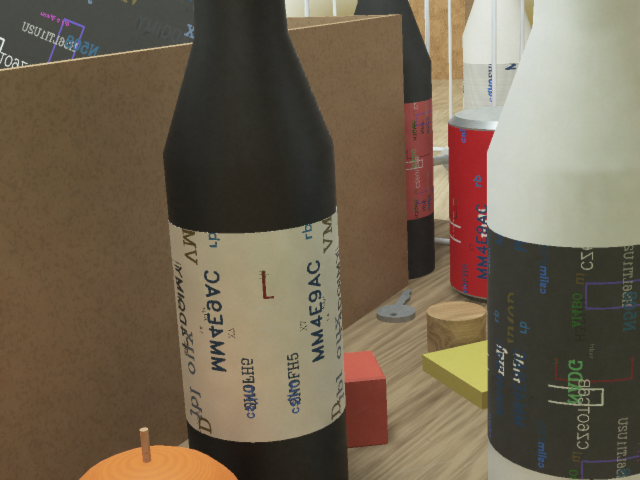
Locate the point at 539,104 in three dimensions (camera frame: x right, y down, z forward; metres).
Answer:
(0.065, -0.040, 0.293)

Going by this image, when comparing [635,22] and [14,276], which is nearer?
[635,22]

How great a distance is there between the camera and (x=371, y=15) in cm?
60.1

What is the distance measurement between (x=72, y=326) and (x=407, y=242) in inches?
11.92

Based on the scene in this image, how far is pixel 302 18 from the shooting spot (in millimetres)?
623

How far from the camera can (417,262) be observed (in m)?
0.651

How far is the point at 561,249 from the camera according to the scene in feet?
0.962

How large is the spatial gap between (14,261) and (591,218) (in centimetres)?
19.1

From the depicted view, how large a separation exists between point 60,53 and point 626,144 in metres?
0.328

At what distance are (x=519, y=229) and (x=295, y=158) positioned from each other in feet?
0.250

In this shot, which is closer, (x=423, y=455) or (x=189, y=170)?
(x=189, y=170)

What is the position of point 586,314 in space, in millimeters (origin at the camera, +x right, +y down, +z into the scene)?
(79, 22, 296)

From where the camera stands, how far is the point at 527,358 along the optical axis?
1.013 feet

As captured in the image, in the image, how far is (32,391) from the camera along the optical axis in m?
0.354

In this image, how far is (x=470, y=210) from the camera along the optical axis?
1.920 feet

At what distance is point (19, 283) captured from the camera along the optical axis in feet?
1.130

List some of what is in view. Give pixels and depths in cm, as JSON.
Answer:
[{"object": "cylinder", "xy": [455, 325], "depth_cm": 51.0}]
